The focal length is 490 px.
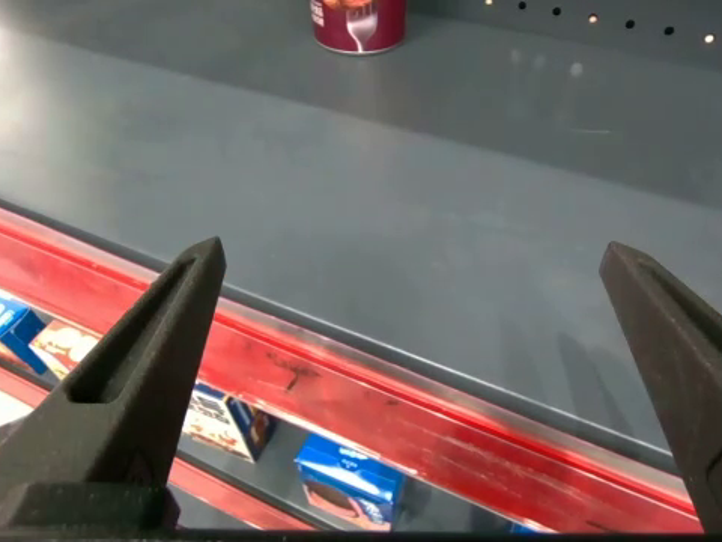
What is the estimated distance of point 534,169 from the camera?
26.9 centimetres

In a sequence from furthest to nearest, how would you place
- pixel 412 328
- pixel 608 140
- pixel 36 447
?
1. pixel 608 140
2. pixel 412 328
3. pixel 36 447

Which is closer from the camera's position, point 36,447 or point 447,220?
point 36,447

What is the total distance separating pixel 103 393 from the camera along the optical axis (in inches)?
3.23

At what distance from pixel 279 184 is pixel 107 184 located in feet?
0.303

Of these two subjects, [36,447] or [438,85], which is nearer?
[36,447]

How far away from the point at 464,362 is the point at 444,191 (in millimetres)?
102

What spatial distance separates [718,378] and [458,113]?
25.5cm

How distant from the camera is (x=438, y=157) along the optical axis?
27.8 cm

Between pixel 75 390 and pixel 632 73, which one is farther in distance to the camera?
pixel 632 73

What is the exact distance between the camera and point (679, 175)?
26.3cm

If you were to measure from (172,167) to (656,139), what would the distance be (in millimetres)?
283

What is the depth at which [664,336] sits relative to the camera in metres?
0.094

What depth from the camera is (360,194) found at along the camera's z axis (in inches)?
10.25

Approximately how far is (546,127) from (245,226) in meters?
0.189

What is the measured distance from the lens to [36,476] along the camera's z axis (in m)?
0.066

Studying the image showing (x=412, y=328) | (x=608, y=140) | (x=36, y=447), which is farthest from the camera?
(x=608, y=140)

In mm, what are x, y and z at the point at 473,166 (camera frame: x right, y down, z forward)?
(63, -59, 272)

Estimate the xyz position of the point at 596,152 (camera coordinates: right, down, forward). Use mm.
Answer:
(137, -69, 277)

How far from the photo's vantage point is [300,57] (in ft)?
1.155

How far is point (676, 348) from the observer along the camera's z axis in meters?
0.090

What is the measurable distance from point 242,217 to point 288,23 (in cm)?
21.3

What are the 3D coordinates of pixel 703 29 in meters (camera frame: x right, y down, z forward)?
(0.249, -0.176, 0.342)
